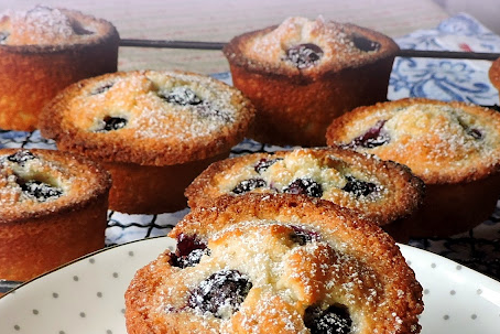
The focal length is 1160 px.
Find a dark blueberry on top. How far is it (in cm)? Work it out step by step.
Pixel: (220, 293)
Endpoints: (188, 305), (251, 282)
Span in the image = sqrt((251 - 188)**2 + (305 - 282)**2) = 67 px
Real span ~ 1.6 cm
Distance from the camera = focal length * real span / span in the image = 1160 * 1.6 / 67 = 27.7 cm
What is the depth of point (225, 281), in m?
0.280
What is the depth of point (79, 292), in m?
0.324
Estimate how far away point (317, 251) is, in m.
0.281
